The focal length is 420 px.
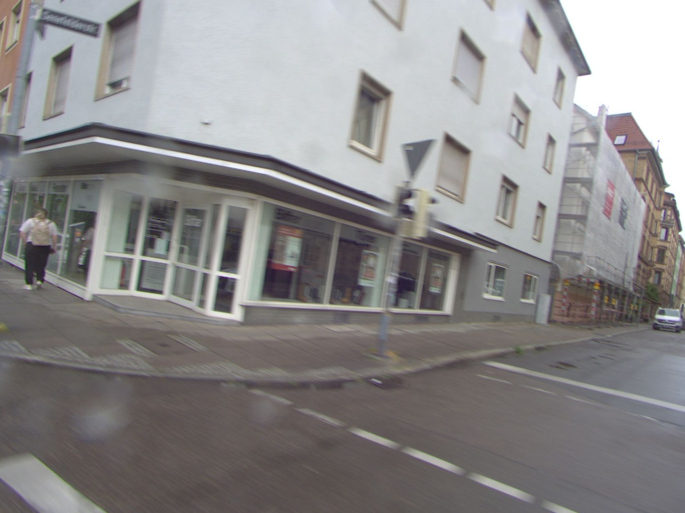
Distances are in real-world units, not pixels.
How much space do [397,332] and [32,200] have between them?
10.5 m

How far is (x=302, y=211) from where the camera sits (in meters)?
8.68

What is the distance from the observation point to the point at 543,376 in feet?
26.7

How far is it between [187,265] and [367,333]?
4360 millimetres

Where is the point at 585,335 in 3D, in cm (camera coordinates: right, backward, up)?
(1038, -1768, -326)

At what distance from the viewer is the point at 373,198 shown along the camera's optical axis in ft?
29.5

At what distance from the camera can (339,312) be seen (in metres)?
9.89

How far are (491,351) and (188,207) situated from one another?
7.34 meters

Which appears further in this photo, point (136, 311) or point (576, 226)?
point (576, 226)

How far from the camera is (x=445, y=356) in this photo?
27.5 feet

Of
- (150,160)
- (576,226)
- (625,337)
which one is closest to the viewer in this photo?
(150,160)

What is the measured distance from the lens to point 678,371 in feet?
36.9

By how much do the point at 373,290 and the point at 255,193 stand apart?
4516 millimetres

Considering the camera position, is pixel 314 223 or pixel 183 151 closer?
pixel 183 151

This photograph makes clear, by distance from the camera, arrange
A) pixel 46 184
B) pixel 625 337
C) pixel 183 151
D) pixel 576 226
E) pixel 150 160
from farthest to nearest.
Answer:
pixel 576 226, pixel 625 337, pixel 46 184, pixel 150 160, pixel 183 151

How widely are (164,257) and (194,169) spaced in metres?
3.08

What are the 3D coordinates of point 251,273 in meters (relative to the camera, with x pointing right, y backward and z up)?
(-1.67, -7.86, -0.30)

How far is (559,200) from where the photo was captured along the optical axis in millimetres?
21601

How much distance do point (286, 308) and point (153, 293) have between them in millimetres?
3339

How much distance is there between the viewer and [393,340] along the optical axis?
9141mm

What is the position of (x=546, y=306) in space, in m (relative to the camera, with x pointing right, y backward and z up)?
(9.98, -20.35, -2.37)

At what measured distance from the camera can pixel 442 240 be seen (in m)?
12.9

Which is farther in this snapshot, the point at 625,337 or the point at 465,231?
the point at 625,337
